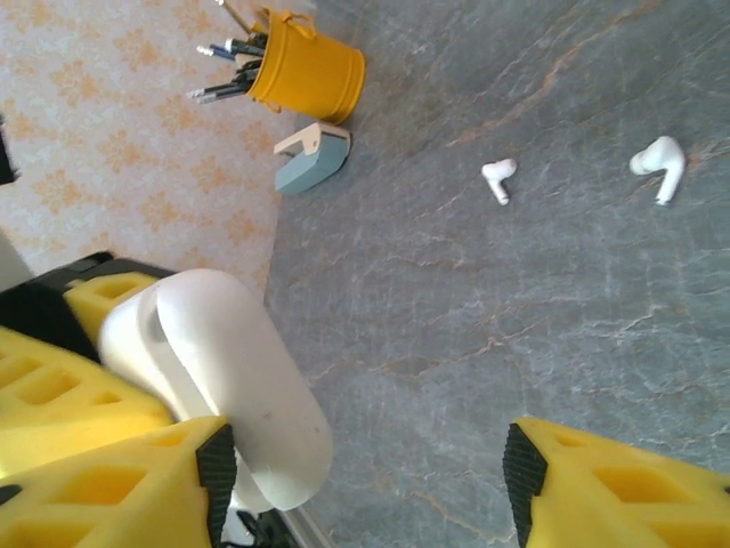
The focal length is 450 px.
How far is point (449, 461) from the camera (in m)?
0.32
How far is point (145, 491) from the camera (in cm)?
6.2
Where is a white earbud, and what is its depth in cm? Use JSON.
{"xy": [663, 154], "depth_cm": 21.8}
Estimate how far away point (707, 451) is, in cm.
19.7
